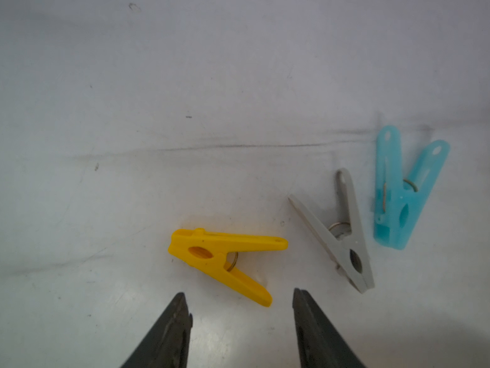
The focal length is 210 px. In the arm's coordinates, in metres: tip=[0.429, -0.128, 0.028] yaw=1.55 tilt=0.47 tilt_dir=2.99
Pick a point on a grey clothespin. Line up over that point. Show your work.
Grey clothespin: at (346, 248)
Going straight down, the gripper lands at: (234, 293)
Offset right in the image ~ 0.057 m
Offset up in the image ~ 0.017 m
Image right, in the arm's axes = (cos(yaw), sin(yaw)) = (cos(1.55), sin(1.55)) = (0.021, 1.000)
Image up, in the arm's axes = (-sin(yaw), cos(yaw)) = (-1.000, 0.021)
Move = offset right * image right + offset up * image up = 0.057 * (0.021, 1.000) + 0.017 * (-1.000, 0.021) = (-0.016, 0.057) m
New position = tip + move = (0.429, -0.128) + (-0.016, 0.057) = (0.413, -0.071) m
Distance to move = sqrt((-0.016)**2 + 0.057**2) = 0.059 m
Lined up already (within 0.02 m)? 0.059 >= 0.02, so no
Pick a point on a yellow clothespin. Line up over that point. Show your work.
Yellow clothespin: at (202, 247)
Going straight down, the gripper lands at: (234, 293)
Offset right in the image ~ -0.015 m
Offset up in the image ~ 0.020 m
Image right, in the arm's axes = (cos(yaw), sin(yaw)) = (cos(1.55), sin(1.55)) = (0.021, 1.000)
Image up, in the arm's axes = (-sin(yaw), cos(yaw)) = (-1.000, 0.021)
Move = offset right * image right + offset up * image up = -0.015 * (0.021, 1.000) + 0.020 * (-1.000, 0.021) = (-0.020, -0.015) m
New position = tip + move = (0.429, -0.128) + (-0.020, -0.015) = (0.409, -0.143) m
Distance to move = sqrt((-0.020)**2 + (-0.015)**2) = 0.025 m
Lined up already (within 0.02 m)? 0.025 >= 0.02, so no
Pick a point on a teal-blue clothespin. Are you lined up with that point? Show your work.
Teal-blue clothespin: at (401, 195)
Going straight down, the gripper lands at: (234, 293)
Offset right in the image ~ 0.084 m
Offset up in the image ~ 0.043 m
Image right, in the arm's axes = (cos(yaw), sin(yaw)) = (cos(1.55), sin(1.55)) = (0.021, 1.000)
Image up, in the arm's axes = (-sin(yaw), cos(yaw)) = (-1.000, 0.021)
Move = offset right * image right + offset up * image up = 0.084 * (0.021, 1.000) + 0.043 * (-1.000, 0.021) = (-0.041, 0.085) m
New position = tip + move = (0.429, -0.128) + (-0.041, 0.085) = (0.388, -0.043) m
Distance to move = sqrt((-0.041)**2 + 0.085**2) = 0.094 m
Lined up (within 0.02 m)? 0.094 >= 0.02, so no
